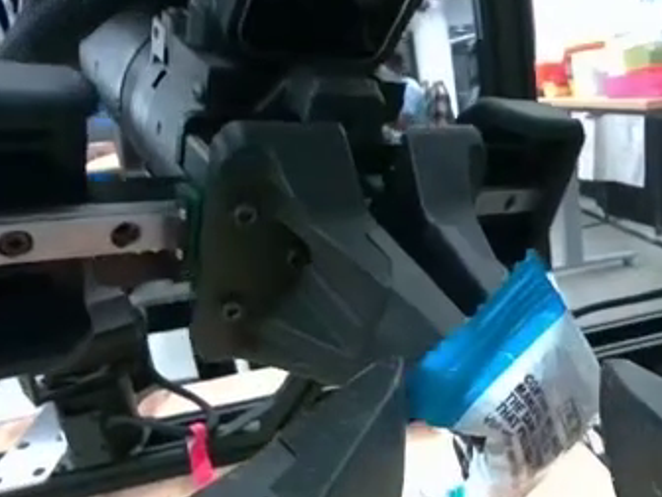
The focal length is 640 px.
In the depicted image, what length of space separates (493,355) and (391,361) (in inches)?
0.66

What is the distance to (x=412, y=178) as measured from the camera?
0.501ft

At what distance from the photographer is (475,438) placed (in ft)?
0.344

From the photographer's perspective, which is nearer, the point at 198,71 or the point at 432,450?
the point at 198,71

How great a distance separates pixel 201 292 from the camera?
142mm

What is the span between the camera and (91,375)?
514 millimetres

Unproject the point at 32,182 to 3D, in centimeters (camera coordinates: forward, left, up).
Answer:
(12.8, 5.4, 1.2)

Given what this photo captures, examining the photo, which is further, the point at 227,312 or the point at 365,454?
the point at 227,312

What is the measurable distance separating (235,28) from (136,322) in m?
0.404

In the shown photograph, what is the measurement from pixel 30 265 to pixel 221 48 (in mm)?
66

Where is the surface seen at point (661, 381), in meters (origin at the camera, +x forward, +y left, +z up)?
(0.086, -0.048, -0.019)

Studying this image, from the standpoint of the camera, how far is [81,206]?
137mm

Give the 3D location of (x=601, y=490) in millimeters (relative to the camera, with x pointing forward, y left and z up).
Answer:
(389, -176, -159)

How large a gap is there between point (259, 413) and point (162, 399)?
0.140 metres

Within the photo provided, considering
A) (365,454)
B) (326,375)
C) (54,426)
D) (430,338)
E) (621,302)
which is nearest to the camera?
(365,454)

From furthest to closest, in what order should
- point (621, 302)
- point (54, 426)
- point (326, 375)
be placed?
1. point (621, 302)
2. point (54, 426)
3. point (326, 375)

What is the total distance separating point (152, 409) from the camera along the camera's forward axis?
61.8cm

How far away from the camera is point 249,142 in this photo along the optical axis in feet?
0.439

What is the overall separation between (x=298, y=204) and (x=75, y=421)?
1.471 feet

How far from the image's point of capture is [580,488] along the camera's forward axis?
0.396 meters

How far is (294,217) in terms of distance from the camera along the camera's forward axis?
0.135m

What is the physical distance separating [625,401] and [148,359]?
0.508m
